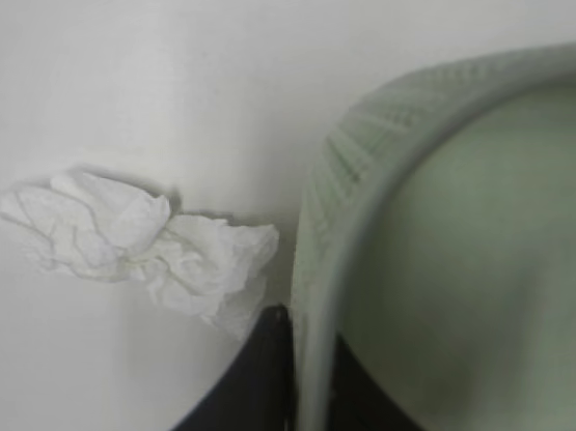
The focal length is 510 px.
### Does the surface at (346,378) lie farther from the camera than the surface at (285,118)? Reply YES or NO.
NO

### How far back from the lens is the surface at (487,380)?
~177 mm

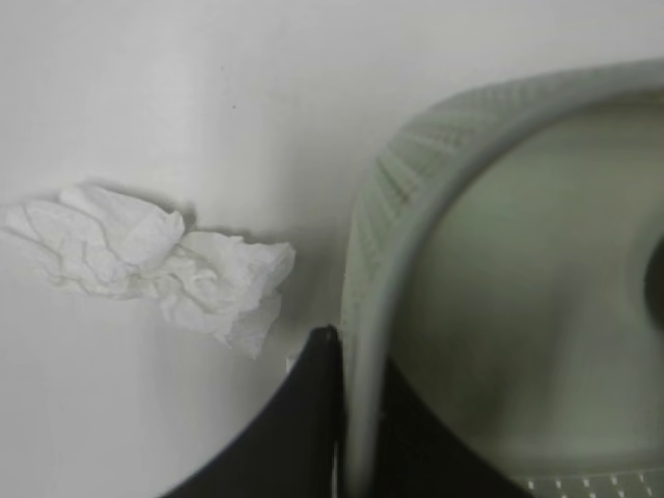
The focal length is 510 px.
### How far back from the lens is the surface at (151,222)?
~175 mm

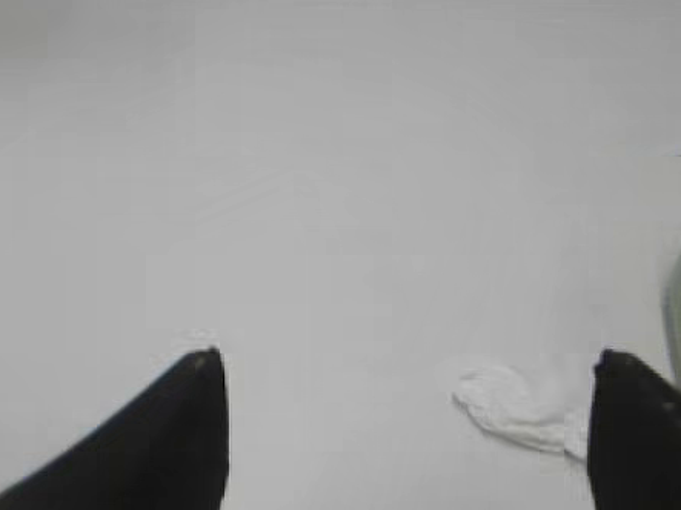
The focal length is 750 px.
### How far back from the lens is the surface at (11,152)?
~463 mm

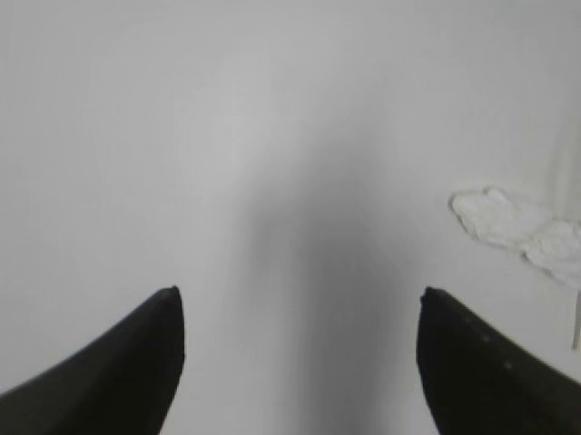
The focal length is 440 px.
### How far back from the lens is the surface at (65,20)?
~297 mm

